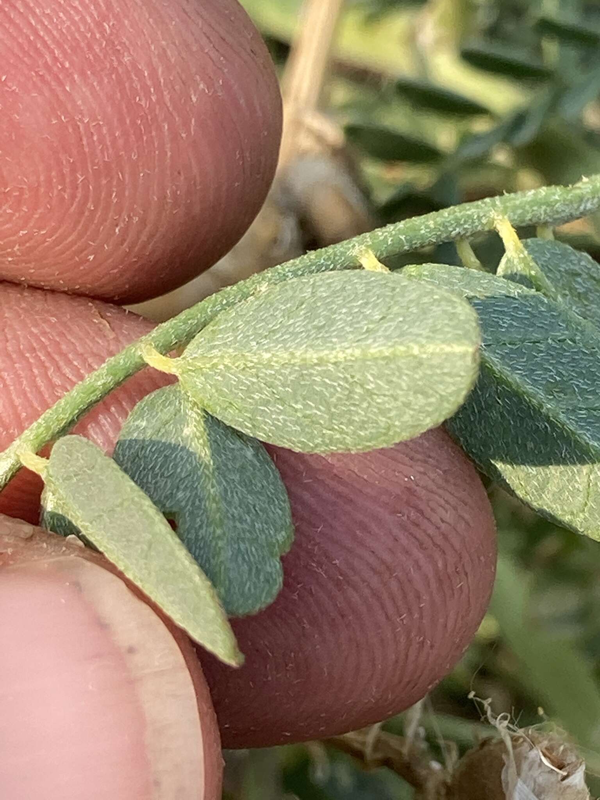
Is the green leaflet located at (334,361) small enough across to fit a 2 centimetres opening? Reply YES or NO. YES
How far does the green leaflet located at (334,361) extend at its longest? 1.6 centimetres
